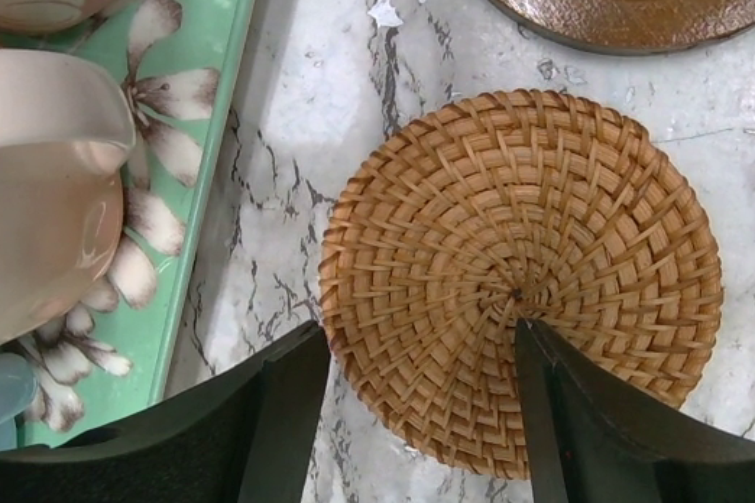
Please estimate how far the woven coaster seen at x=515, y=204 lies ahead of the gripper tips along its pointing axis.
2.3 cm
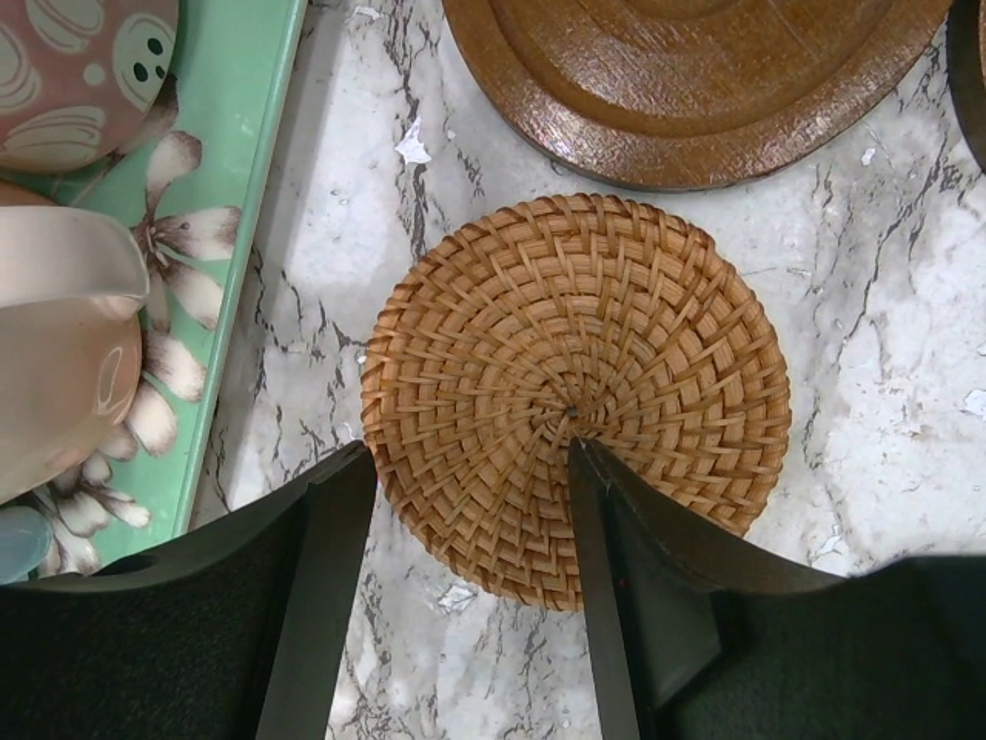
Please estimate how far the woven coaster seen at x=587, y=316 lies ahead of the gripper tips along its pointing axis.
2.3 cm
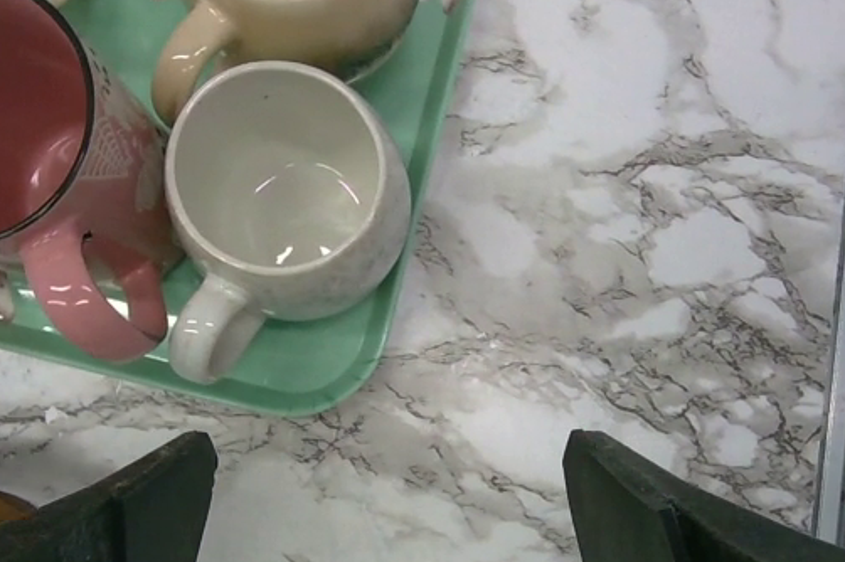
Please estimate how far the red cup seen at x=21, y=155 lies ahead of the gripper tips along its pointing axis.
17.5 cm
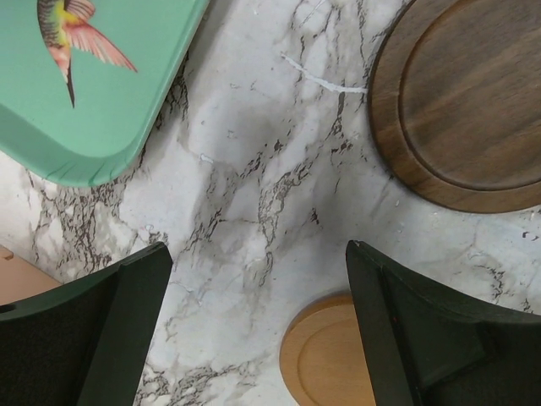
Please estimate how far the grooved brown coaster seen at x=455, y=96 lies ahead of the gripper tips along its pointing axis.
2.4 cm
